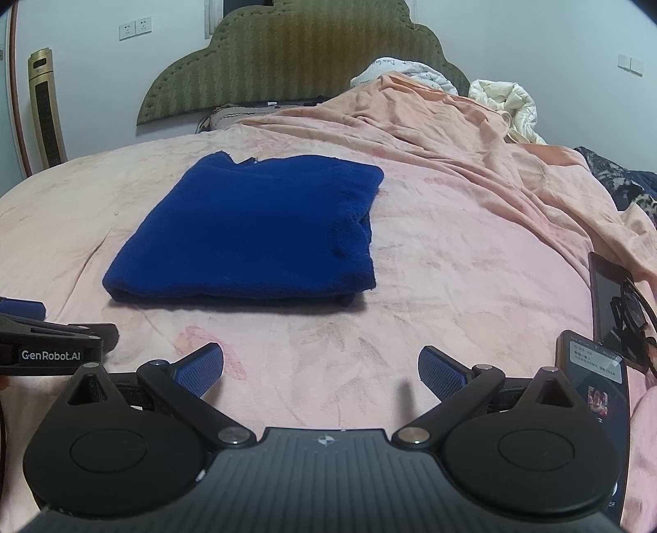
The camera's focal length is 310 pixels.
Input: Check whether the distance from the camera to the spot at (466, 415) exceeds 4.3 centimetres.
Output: yes
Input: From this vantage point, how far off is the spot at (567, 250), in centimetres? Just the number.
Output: 26.1
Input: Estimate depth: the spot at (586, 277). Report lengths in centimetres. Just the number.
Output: 23.7
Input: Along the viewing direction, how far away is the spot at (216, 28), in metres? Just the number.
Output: 1.029
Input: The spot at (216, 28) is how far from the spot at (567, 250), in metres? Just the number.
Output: 1.585
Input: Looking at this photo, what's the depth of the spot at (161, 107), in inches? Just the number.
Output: 45.7
